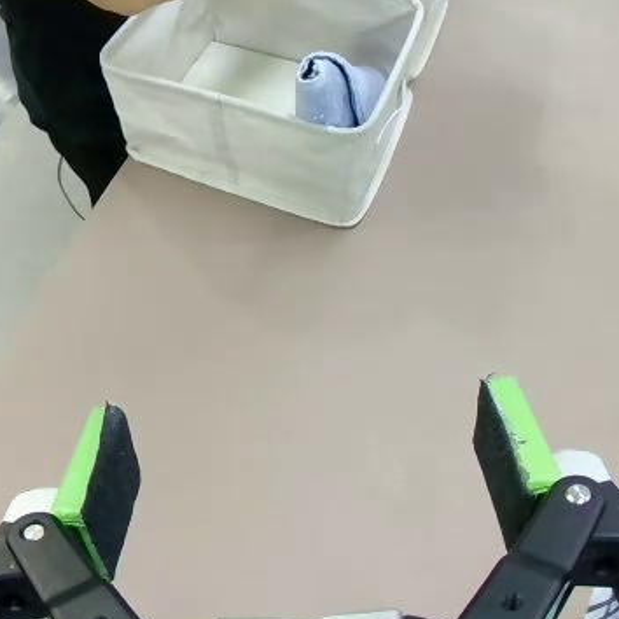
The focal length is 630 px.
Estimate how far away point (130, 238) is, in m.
0.65
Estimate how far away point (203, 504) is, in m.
0.50
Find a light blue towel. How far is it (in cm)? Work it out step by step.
Position in the image: (338, 93)
Endpoints: (330, 125), (346, 60)
Span in the image = sqrt((346 - 330)^2 + (125 - 60)^2) = 67 px
Actual span: about 5.7 cm
Depth = focal length * actual span / span in the image = 630 * 5.7 / 67 = 53.6 cm
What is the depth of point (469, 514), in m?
0.47
